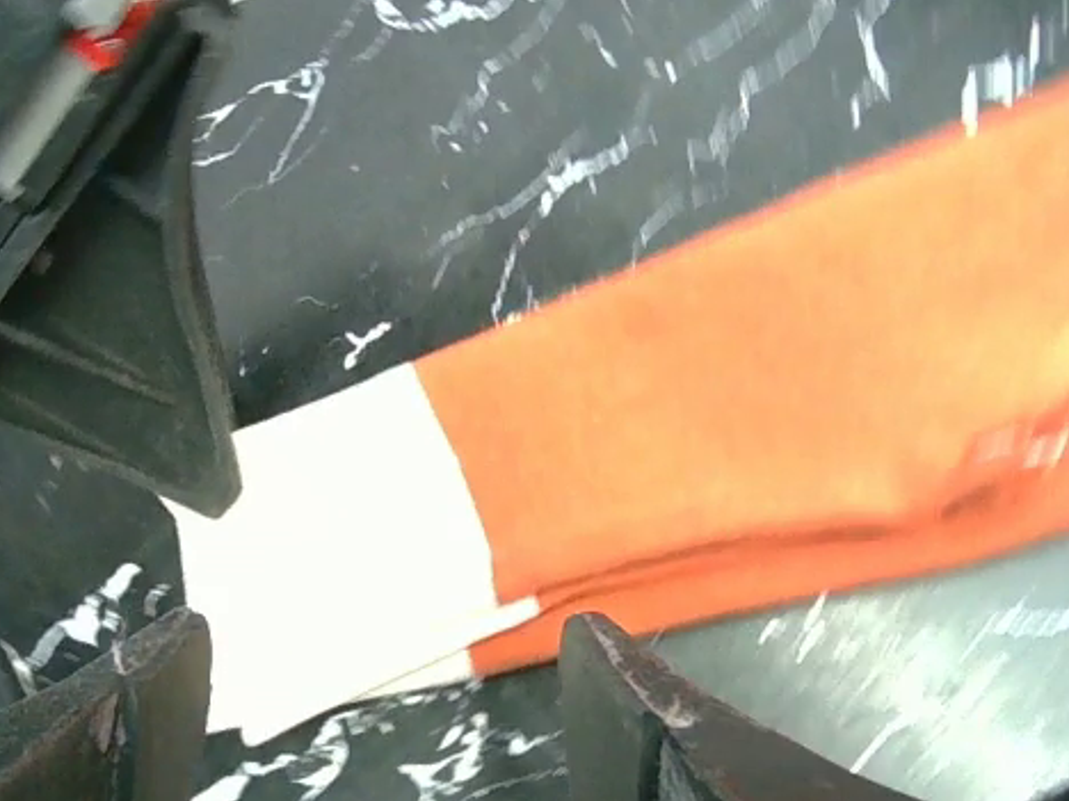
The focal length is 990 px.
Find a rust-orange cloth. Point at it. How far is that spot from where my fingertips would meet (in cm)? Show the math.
Where the fingertips would meet: pixel (378, 632), depth ≈ 14.9 cm
Rust-orange cloth: pixel (1058, 316), depth ≈ 20.3 cm
Forward = object depth - fingertip depth = 20.3 - 14.9 = 5.4 cm
Right of the fingertips ≈ 13.7 cm
Down from the fingertips ≈ -5.9 cm
Distance = √(forward² + right² + down²) = √(5.4² + 13.7² + (-5.9)²) = 15.9 cm
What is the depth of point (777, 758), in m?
0.087
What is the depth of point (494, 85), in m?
0.272
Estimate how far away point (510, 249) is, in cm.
25.8
